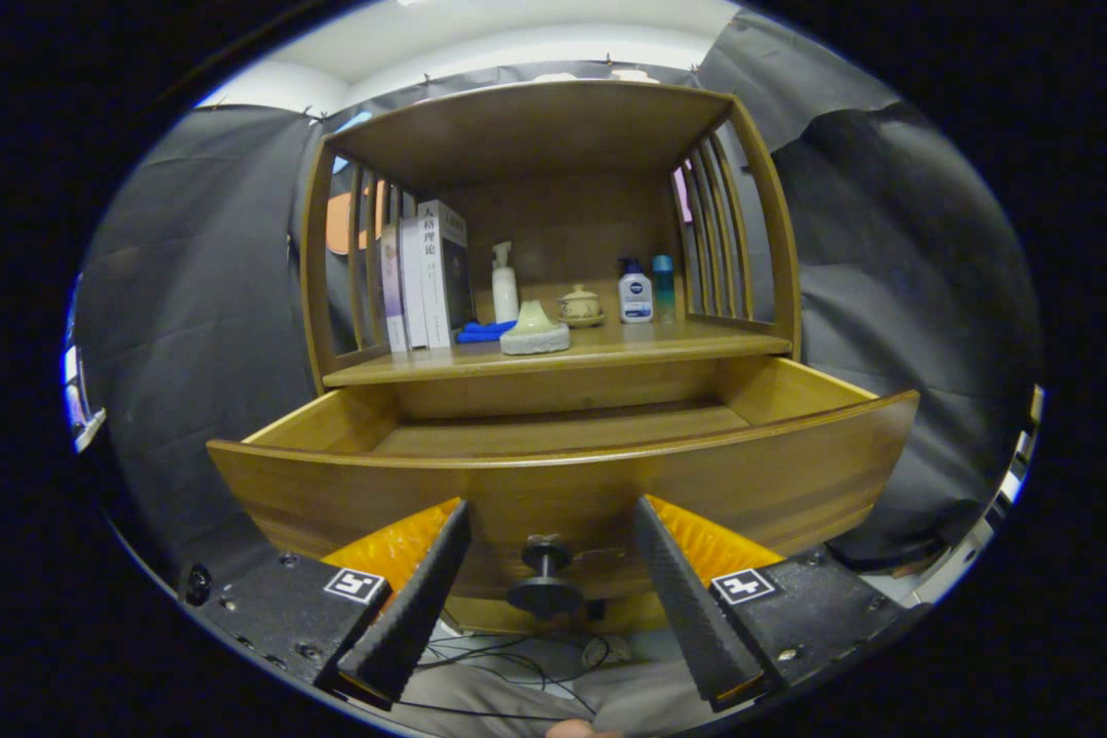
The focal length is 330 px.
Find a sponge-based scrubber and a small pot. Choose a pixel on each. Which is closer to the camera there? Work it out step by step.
Sponge-based scrubber: pixel (538, 336), depth ≈ 32.8 cm
Small pot: pixel (579, 303), depth ≈ 55.2 cm
Comparison: 32.8 < 55.2
Closer: sponge-based scrubber
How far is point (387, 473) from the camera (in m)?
0.137
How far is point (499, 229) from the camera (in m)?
0.597
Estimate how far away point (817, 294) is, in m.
0.695
